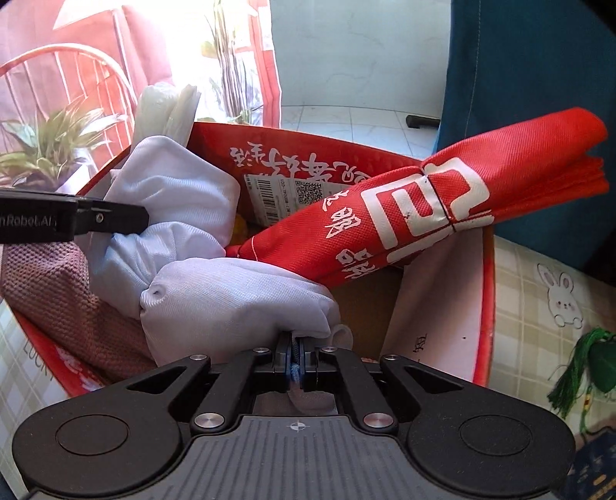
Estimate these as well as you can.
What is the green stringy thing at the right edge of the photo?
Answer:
A green tassel
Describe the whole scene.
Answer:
A black gripper is in front of an open red box holding bundled white fabric, a reddish-brown textured cloth and a folded red bag with white markings. The box rests on a pale checked surface with a rabbit picture on it. Behind it are a dark teal cloth, a pale wall and a bright area with a potted plant and a chair.
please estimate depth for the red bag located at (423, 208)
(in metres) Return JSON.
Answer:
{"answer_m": 0.14}
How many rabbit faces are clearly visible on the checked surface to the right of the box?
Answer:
One
